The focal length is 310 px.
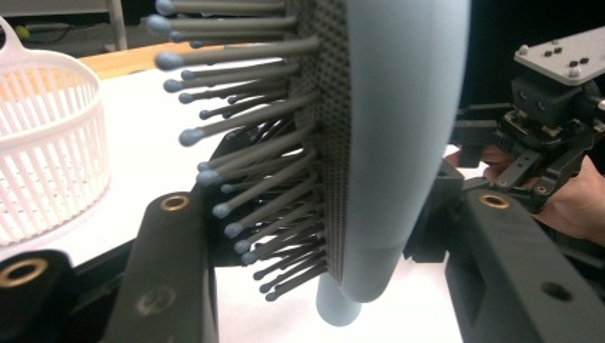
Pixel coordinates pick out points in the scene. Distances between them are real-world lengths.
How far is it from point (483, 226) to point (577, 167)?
226mm

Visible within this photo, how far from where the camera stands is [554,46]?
22.2cm

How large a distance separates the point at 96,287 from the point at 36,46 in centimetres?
204.0

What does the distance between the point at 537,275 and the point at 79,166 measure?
0.867 feet

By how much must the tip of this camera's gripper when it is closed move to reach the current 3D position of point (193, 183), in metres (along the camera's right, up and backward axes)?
(-0.112, -0.016, -0.197)

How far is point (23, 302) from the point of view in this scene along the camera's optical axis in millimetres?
54

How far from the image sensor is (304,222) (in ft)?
0.28

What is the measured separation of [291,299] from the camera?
0.25 metres

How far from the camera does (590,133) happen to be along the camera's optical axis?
0.732 ft

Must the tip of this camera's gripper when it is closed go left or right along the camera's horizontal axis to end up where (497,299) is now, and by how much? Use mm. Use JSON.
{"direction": "right", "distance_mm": 33}

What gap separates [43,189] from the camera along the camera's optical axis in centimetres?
20.6

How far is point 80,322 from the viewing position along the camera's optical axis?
0.208 ft

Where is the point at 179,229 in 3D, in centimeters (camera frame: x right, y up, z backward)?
(-2.8, -1.3, -6.9)

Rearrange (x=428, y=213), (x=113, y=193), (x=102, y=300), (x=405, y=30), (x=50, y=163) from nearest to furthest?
(x=405, y=30) < (x=102, y=300) < (x=428, y=213) < (x=50, y=163) < (x=113, y=193)

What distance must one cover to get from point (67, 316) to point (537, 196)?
260 mm

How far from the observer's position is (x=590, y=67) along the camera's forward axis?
7.85 inches

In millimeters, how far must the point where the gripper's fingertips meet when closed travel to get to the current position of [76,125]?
180

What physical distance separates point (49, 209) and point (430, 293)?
31.8 cm

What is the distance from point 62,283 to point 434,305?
0.29 m

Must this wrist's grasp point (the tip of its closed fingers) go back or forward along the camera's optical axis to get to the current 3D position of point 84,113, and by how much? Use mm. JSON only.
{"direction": "forward", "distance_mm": 95}

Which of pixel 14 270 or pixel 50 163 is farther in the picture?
pixel 50 163

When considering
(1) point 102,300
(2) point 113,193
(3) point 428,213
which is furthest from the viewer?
(2) point 113,193

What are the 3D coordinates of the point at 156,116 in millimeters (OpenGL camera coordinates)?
(-173, 65, -363)

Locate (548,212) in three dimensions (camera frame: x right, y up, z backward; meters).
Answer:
(0.218, -0.036, -0.273)

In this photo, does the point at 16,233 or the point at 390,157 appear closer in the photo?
the point at 390,157

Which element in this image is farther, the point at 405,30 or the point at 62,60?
the point at 62,60

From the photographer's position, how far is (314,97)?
65 mm
